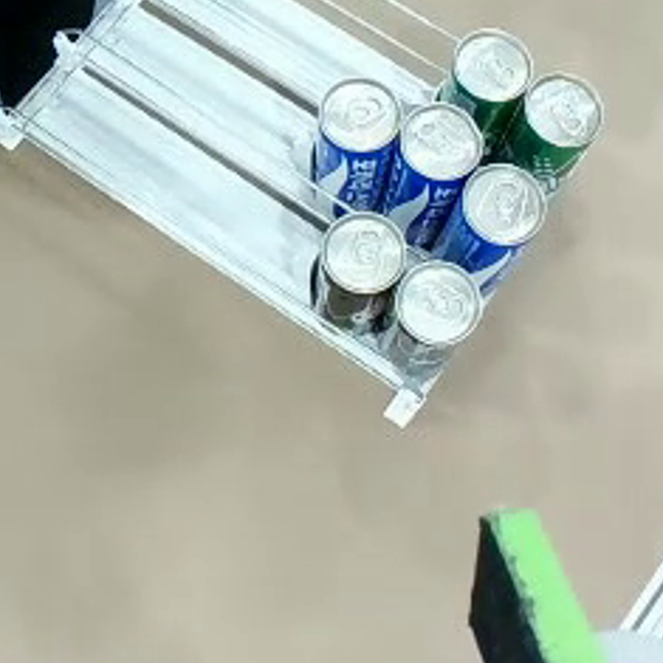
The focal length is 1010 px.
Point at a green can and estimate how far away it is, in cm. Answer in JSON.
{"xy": [551, 136], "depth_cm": 60.1}
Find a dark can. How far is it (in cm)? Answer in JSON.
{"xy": [362, 244], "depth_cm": 60.5}
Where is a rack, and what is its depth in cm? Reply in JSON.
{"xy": [181, 102], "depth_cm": 77.4}
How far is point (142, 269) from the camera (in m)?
0.736
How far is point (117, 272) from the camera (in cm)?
73.6
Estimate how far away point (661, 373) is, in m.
0.689
